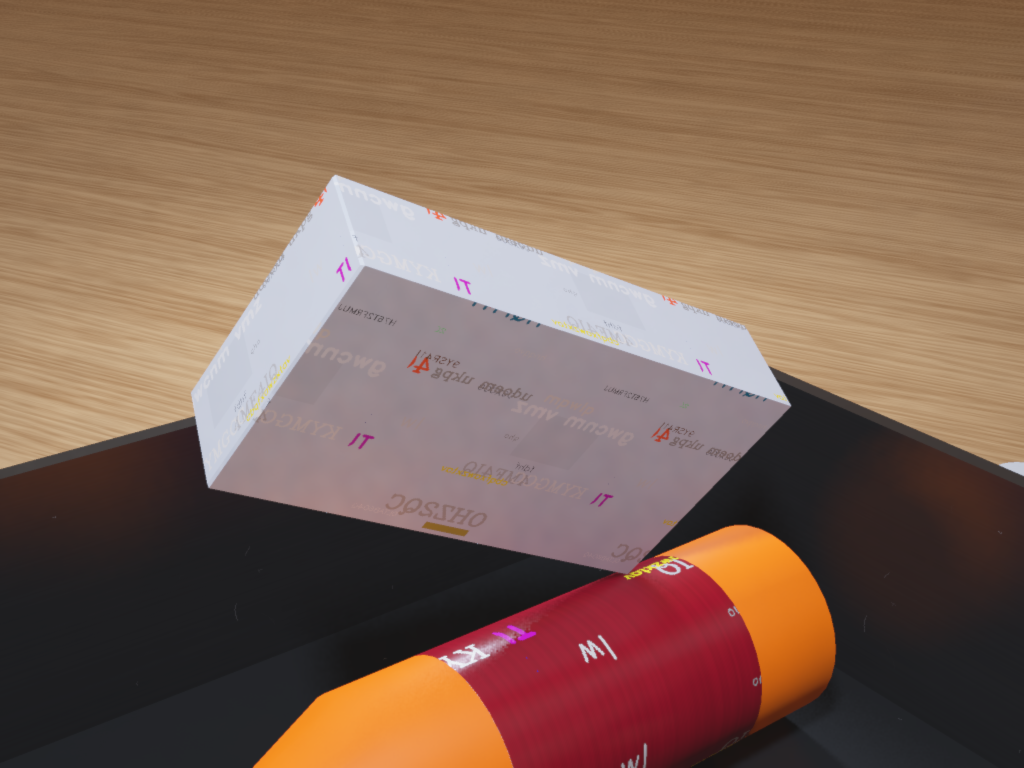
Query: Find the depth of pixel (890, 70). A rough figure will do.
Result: 178 cm
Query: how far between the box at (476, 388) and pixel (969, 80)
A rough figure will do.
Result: 147 cm
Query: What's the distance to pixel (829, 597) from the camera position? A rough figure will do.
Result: 59 cm
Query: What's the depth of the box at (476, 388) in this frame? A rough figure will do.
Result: 42 cm
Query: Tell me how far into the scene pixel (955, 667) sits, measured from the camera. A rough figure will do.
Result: 54 cm
